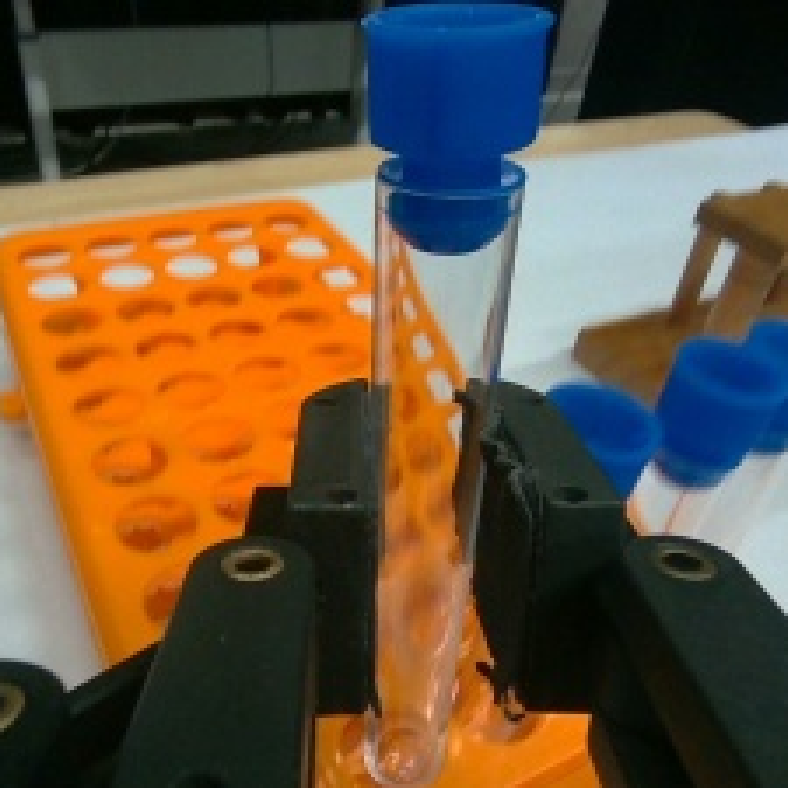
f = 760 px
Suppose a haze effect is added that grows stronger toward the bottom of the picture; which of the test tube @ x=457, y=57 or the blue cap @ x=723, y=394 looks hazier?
The blue cap.

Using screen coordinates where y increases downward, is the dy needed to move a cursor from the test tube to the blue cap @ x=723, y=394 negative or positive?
Positive.

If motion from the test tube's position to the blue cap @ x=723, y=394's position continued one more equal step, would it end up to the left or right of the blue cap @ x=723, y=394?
Right.

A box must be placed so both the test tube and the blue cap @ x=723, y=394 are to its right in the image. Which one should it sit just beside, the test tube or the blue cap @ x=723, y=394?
The test tube.

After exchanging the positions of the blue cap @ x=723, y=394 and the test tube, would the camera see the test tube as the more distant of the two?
Yes.

